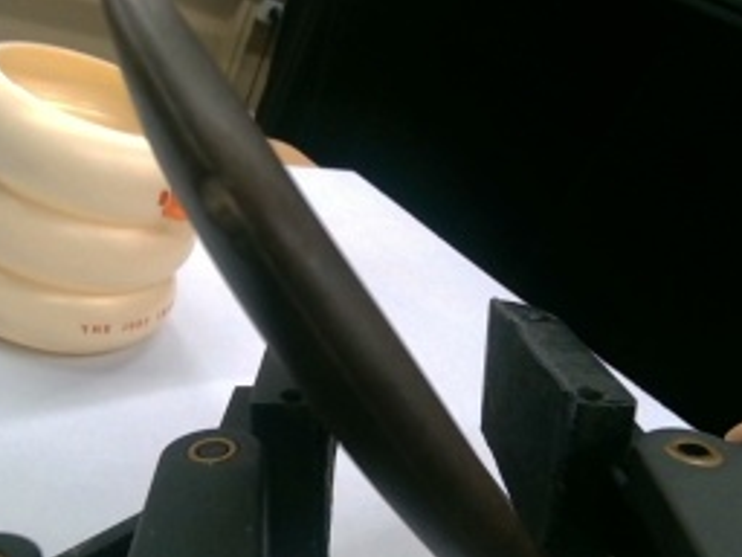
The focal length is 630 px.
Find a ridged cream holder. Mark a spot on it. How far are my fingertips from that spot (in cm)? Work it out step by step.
Where the fingertips would meet: pixel (400, 387), depth ≈ 11.4 cm
Ridged cream holder: pixel (59, 242), depth ≈ 23.1 cm
Ahead = object depth - fingertip depth = 23.1 - 11.4 = 11.7 cm
Right of the fingertips ≈ -11.5 cm
Down from the fingertips ≈ -4.5 cm
Straight-line distance = √(ahead² + right² + down²) = √(11.7² + (-11.5)² + (-4.5)²) = 17.0 cm
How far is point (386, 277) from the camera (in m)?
0.48
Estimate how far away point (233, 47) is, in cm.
177.3
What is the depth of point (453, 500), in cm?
7.0
